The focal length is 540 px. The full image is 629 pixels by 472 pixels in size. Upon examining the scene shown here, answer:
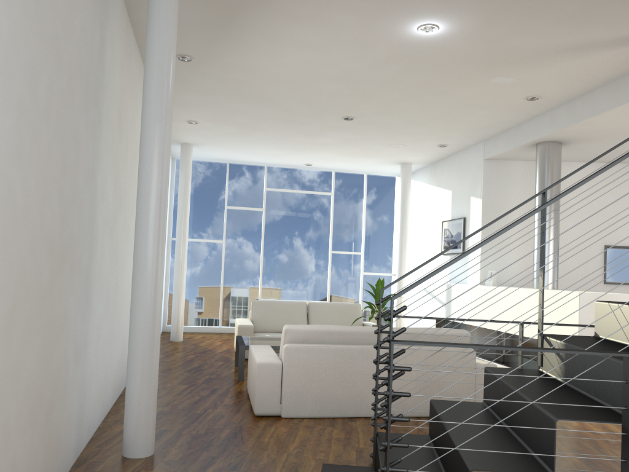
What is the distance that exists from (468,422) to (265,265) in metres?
5.85

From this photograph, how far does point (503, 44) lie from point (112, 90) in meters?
2.39

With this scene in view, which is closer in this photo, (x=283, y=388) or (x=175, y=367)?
(x=283, y=388)

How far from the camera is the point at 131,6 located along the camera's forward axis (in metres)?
3.17

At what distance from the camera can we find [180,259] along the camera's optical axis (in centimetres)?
658

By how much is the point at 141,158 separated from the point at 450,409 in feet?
6.03

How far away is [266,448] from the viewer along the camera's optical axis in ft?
9.08

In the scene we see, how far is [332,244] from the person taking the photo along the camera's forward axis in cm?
803

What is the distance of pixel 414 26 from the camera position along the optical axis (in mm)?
3265

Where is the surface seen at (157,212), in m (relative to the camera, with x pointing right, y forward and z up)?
(-0.75, 2.60, 0.18)

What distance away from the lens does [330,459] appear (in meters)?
2.65

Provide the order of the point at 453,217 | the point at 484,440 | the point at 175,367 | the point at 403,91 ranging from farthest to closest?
the point at 453,217 > the point at 175,367 > the point at 403,91 > the point at 484,440

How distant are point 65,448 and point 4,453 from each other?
778 mm

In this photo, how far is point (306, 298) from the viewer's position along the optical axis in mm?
7956

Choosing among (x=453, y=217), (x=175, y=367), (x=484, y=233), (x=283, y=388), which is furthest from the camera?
(x=453, y=217)

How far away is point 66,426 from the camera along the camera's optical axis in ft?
7.42

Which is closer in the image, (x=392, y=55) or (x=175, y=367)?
(x=392, y=55)

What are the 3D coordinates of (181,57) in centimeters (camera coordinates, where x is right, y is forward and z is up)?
(-95, 390, 138)

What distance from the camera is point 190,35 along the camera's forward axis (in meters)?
3.54

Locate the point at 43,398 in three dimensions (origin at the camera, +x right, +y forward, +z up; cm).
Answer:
(-95, 192, -52)

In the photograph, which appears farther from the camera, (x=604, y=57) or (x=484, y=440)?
(x=604, y=57)

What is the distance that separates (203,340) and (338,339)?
3.61m

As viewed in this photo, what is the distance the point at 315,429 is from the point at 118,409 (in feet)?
4.09
